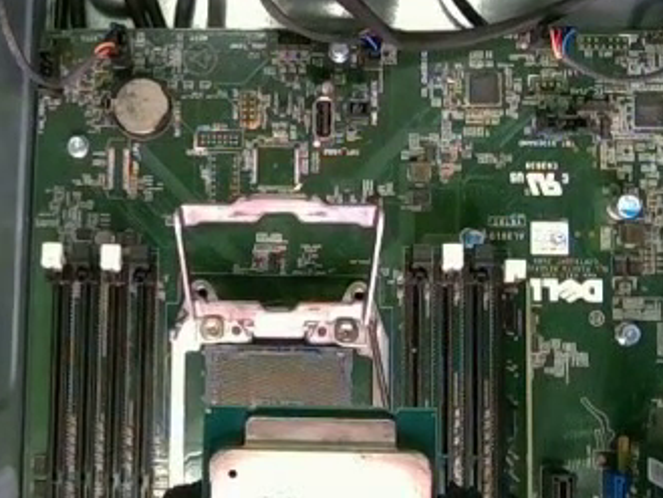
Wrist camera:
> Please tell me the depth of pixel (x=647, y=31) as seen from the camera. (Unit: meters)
0.295m
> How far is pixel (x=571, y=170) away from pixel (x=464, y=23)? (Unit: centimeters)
6.7cm
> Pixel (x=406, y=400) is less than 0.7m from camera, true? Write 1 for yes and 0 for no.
1
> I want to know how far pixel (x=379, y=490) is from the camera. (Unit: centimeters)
15.0cm
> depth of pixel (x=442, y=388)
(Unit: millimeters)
286mm
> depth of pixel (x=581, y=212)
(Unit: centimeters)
29.2cm
